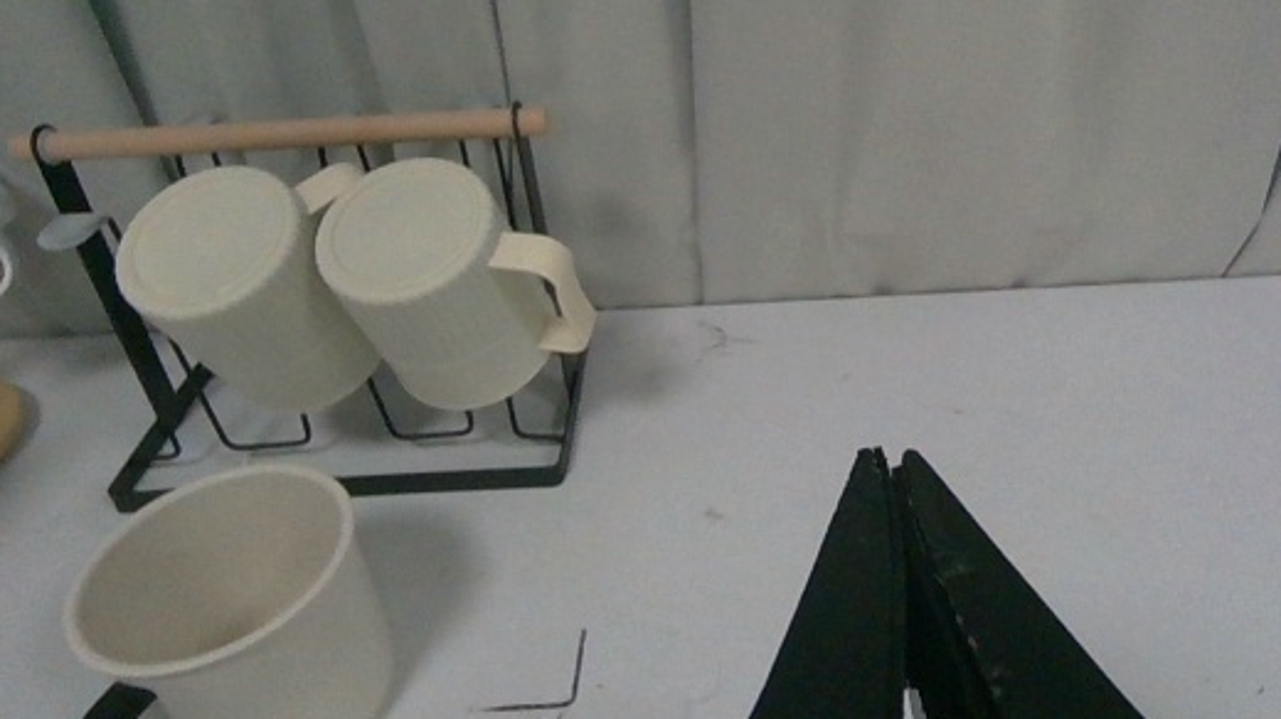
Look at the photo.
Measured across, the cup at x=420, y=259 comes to 7.7 cm.
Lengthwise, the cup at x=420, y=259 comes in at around 11.8 cm.
